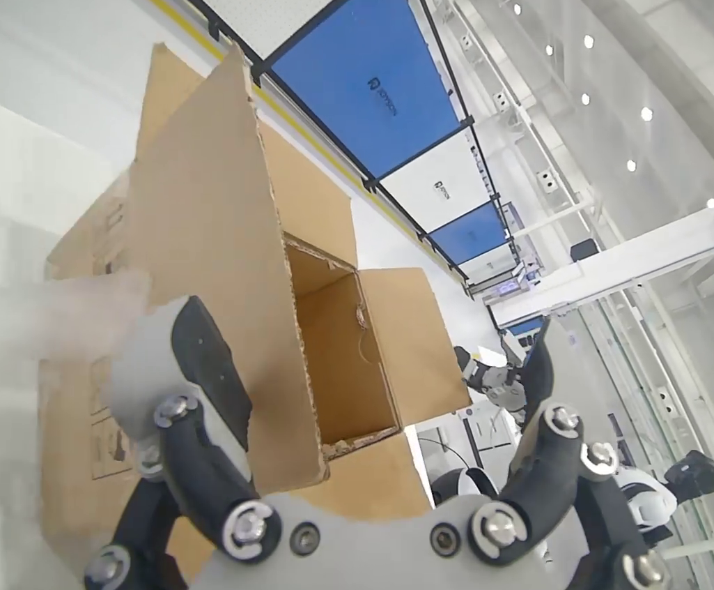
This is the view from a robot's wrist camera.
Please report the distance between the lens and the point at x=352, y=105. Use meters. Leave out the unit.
2.661
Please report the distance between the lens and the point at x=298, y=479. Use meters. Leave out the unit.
0.126
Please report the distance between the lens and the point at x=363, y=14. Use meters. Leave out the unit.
2.059
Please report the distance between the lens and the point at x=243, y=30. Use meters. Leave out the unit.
1.968
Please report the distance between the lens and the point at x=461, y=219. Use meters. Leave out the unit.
4.480
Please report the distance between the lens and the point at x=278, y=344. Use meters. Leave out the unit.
0.145
